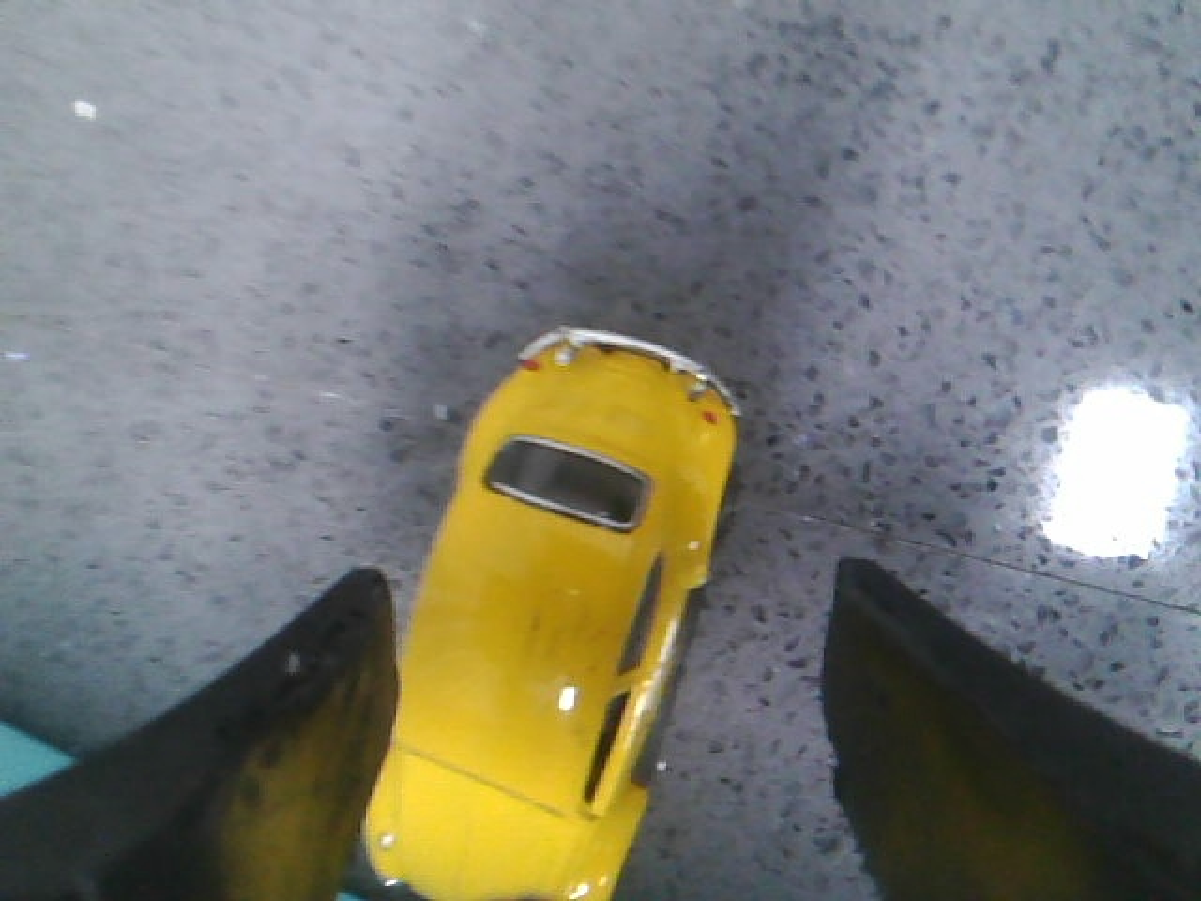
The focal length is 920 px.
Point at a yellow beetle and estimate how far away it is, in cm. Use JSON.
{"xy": [539, 652], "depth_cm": 13.9}
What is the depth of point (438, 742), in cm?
14.6
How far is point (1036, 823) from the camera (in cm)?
6.6
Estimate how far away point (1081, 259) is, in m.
0.15
